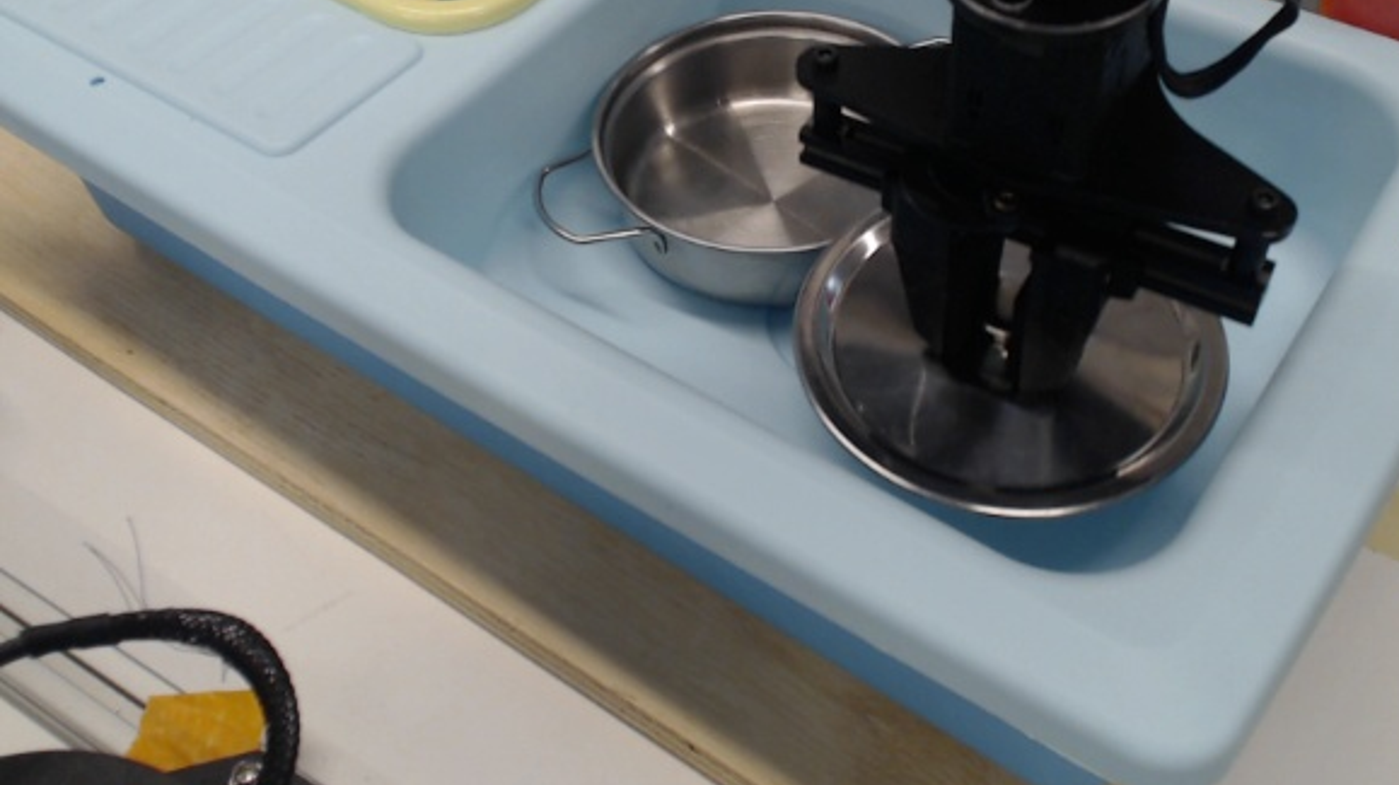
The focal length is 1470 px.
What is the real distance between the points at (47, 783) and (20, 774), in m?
0.006
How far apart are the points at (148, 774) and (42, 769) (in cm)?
2.0
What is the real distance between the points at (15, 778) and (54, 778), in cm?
0.7
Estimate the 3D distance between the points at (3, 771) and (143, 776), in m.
0.03
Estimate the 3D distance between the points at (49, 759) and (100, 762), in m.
0.01
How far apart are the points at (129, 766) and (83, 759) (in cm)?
0.9
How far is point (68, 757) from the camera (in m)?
0.27
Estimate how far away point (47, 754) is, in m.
0.27
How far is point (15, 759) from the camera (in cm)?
27.2
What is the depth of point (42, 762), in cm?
27.1
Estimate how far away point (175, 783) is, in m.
0.27
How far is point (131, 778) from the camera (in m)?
0.27
